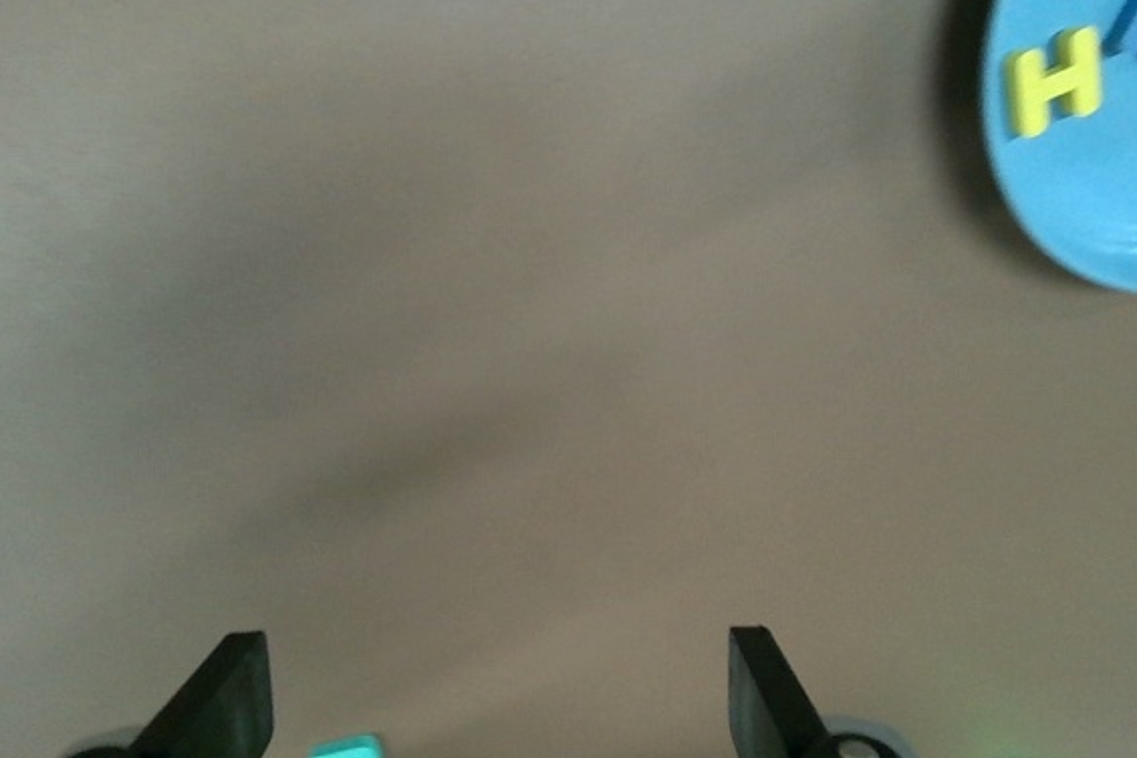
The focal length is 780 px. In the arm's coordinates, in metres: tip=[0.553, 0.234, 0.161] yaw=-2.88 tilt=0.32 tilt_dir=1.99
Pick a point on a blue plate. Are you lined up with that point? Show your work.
Blue plate: at (1097, 186)
Where the gripper would land: (498, 335)
Error right in the image ≈ 0.232 m
Error up in the image ≈ 0.056 m
Image right, in the arm's axes = (cos(yaw), sin(yaw)) = (cos(-2.88), sin(-2.88)) = (-0.966, -0.259)
Image up, in the arm's axes = (-sin(yaw), cos(yaw)) = (0.259, -0.966)
Move = error right × image right + error up × image up = 0.232 × (-0.966, -0.259) + 0.056 × (0.259, -0.966) = (-0.210, -0.114) m
Goal = tip + move = (0.553, 0.234) + (-0.210, -0.114) = (0.343, 0.120) m
Length of the move = √((-0.210)² + (-0.114)²) = 0.239 m
Lined up (within 0.02 m)? 0.239 ≥ 0.02, so no
